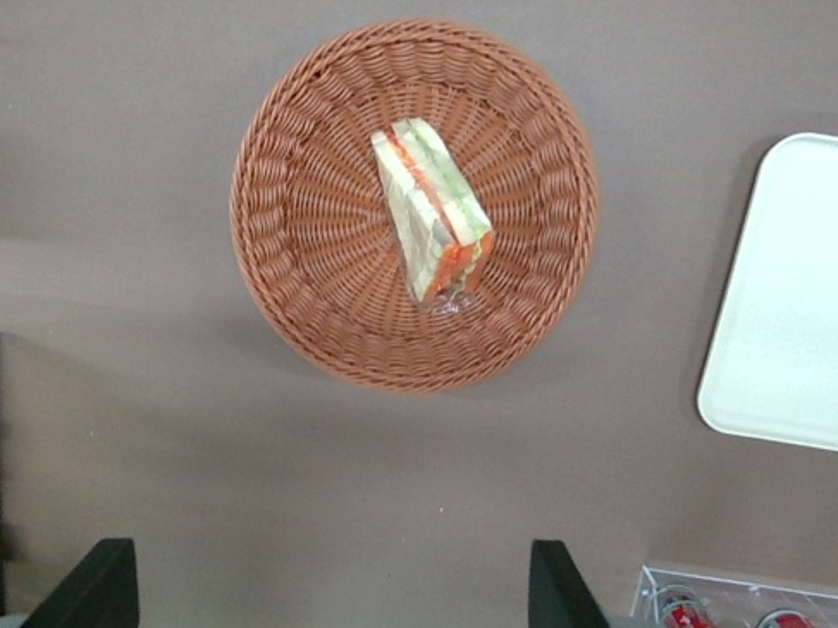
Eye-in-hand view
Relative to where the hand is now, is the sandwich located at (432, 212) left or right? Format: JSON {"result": "right"}
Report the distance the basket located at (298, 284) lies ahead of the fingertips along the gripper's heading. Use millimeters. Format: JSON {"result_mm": 433}
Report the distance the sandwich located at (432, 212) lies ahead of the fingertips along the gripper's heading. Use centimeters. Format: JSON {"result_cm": 32.7}
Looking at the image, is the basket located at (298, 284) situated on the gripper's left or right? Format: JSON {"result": "left"}
